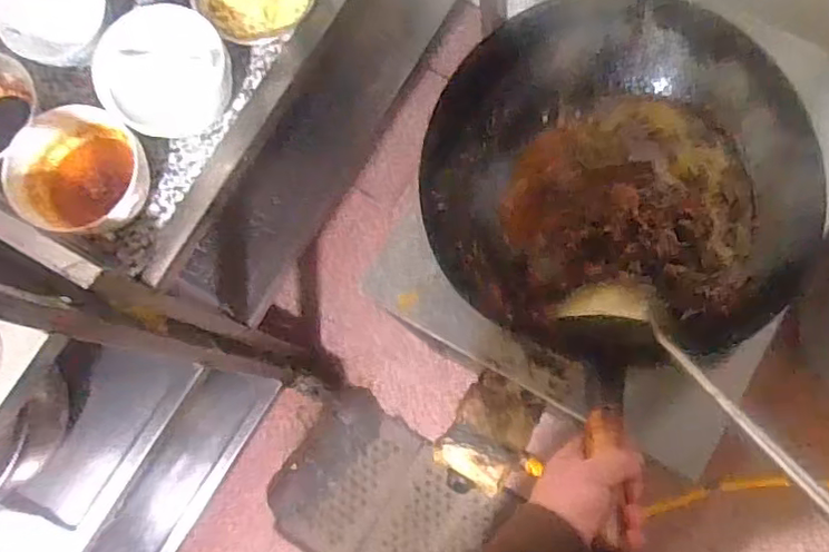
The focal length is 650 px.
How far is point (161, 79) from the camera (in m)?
0.716
